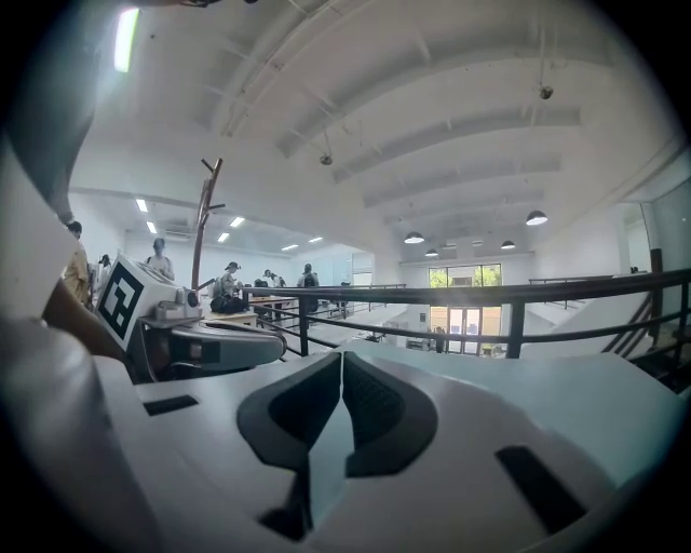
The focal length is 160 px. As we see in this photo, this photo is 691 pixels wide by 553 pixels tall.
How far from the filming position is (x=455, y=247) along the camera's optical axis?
5552 mm

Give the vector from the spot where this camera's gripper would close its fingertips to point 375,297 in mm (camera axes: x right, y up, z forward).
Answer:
(187, -93, 848)

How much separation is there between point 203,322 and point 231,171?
10.846 ft

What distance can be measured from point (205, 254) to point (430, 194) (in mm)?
7443

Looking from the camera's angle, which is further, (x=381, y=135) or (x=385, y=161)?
(x=385, y=161)

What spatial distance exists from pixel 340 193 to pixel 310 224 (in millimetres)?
1349

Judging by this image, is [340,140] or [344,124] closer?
[344,124]

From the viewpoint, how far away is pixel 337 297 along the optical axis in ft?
3.756

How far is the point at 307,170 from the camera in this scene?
3.368 metres

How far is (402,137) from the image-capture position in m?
2.700

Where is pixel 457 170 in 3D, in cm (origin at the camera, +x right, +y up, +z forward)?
(282.2, 259.0, 321.7)

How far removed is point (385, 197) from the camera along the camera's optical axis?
15.271 ft

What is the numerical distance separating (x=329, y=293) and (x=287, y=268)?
15.732ft

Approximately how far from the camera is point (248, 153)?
2.355 metres

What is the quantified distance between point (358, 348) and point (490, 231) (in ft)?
21.698

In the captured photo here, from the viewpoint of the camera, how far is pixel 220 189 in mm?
2179

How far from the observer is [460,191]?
149.98 inches

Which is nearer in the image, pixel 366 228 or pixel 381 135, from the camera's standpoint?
pixel 381 135

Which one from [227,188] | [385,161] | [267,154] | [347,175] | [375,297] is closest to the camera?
[375,297]

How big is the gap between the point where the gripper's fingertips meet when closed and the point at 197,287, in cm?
83.7

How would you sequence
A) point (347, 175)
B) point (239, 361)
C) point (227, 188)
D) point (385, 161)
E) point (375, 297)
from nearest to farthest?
point (239, 361)
point (375, 297)
point (227, 188)
point (385, 161)
point (347, 175)

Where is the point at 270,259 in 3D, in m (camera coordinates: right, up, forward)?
(-2.601, 0.467, 5.406)

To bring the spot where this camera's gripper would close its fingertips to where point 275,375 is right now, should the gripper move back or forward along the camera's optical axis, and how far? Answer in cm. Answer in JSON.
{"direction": "back", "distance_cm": 4.1}

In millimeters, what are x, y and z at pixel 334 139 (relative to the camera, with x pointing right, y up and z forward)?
(-214, 2663, 2725)

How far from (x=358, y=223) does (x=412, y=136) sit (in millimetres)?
2829

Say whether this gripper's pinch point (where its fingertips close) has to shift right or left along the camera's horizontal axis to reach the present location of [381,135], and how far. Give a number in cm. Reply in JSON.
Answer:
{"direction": "right", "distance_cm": 74.9}

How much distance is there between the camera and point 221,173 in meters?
2.110
